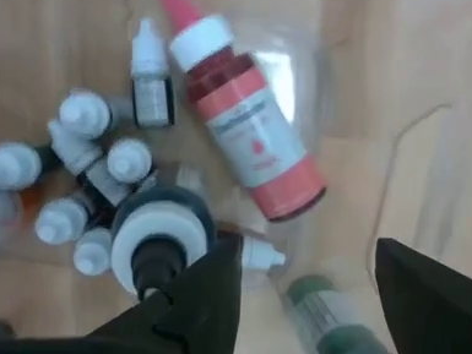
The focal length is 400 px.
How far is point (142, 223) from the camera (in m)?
0.110
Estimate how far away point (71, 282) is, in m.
0.207
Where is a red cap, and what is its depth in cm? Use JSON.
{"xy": [184, 11], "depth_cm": 17.2}
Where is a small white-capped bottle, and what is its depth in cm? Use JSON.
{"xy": [151, 80], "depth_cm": 17.9}
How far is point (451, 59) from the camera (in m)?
0.227
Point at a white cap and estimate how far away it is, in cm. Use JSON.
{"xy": [205, 37], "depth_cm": 16.8}
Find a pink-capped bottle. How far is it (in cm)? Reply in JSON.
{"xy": [229, 94], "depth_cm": 17.1}
